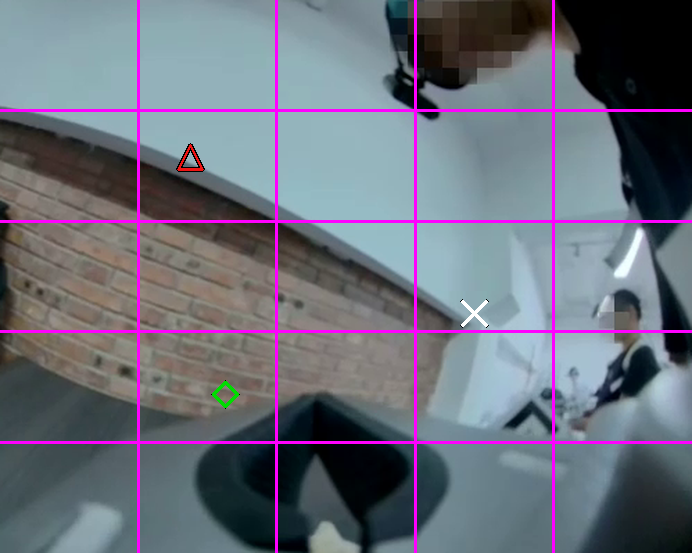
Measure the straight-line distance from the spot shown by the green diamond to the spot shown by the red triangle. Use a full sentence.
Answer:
Measured in 3D, the distance from the spot shown by the green diamond to the spot shown by the red triangle is 65.4 cm.
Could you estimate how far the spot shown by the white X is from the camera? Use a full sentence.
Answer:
The spot shown by the white X has a depth from the camera of 116.8 cm.
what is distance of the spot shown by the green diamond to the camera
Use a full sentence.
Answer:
The camera is separated from the spot shown by the green diamond by 49.3 cm.
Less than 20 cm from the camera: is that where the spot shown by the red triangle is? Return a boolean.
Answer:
false
